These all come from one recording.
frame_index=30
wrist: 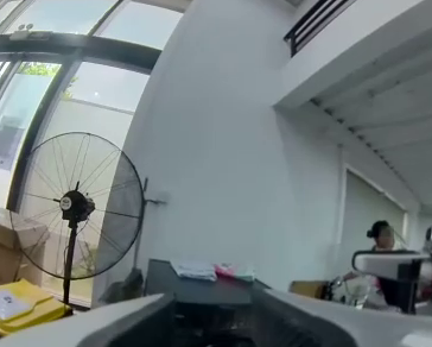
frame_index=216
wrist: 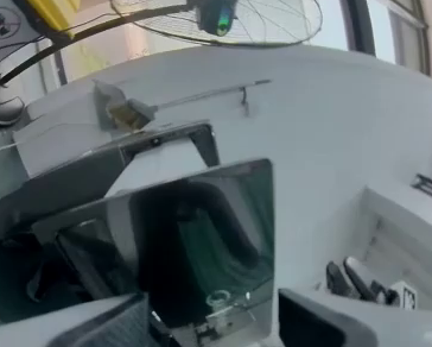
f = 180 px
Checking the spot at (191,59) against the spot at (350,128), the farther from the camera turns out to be the spot at (350,128).
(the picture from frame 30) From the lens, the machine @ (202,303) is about 48 cm away.
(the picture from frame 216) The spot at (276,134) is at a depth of 107 cm.
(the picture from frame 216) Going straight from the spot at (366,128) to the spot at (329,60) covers 62 cm.
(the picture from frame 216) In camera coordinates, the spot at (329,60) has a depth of 99 cm.
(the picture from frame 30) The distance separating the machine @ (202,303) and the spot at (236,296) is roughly 17 cm.
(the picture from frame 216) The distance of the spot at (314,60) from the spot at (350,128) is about 56 cm.
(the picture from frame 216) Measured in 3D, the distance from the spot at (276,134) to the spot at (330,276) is 92 cm.
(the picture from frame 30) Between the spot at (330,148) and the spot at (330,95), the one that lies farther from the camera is the spot at (330,148).
